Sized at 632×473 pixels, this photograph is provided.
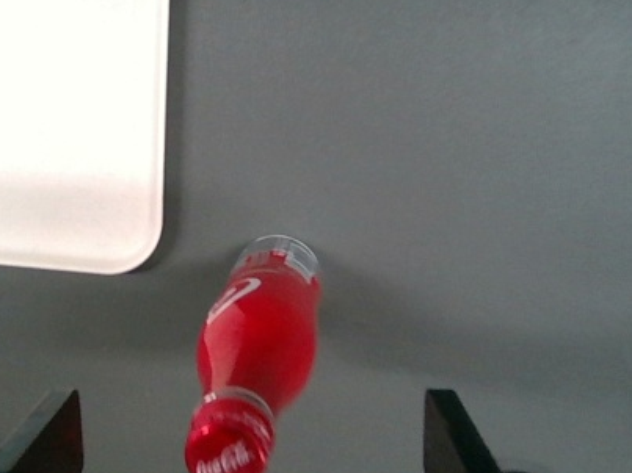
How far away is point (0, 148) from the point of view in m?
0.346

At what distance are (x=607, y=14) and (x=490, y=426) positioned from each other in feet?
0.833

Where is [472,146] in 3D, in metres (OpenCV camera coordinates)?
(0.090, -0.052, 0.349)

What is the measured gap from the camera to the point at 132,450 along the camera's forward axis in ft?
1.293

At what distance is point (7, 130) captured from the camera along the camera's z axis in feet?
1.128

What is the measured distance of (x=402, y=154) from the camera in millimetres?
350

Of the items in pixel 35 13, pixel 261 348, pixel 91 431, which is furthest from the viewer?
pixel 91 431

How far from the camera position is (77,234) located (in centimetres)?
35.9

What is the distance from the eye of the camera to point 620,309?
0.373 metres

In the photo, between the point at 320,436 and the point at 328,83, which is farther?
the point at 320,436

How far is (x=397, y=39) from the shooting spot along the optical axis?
335 millimetres

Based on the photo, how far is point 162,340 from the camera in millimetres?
376

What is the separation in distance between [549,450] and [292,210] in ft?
0.730

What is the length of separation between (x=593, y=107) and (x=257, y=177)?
0.195 m

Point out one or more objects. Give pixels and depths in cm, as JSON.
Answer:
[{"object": "coke bottle", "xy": [251, 364], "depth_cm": 22.7}]

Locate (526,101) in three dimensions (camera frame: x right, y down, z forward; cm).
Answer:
(11.9, -7.7, 34.3)

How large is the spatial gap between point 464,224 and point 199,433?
21.9 centimetres

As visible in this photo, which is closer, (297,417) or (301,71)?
(301,71)
